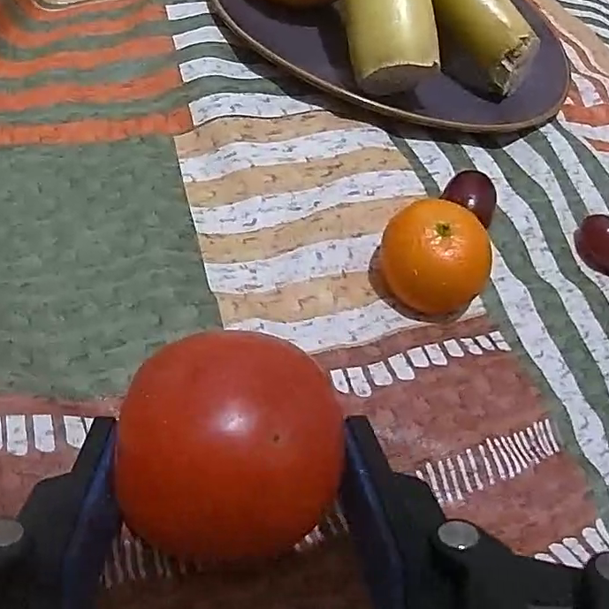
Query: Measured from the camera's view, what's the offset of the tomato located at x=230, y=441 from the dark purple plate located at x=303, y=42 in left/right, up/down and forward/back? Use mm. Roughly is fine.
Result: Left by 32 mm; down by 137 mm; back by 132 mm.
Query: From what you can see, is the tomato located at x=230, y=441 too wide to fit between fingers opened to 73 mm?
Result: No.
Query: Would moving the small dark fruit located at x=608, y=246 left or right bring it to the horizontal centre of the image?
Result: Left.
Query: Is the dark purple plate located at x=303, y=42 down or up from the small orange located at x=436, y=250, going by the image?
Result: Up.
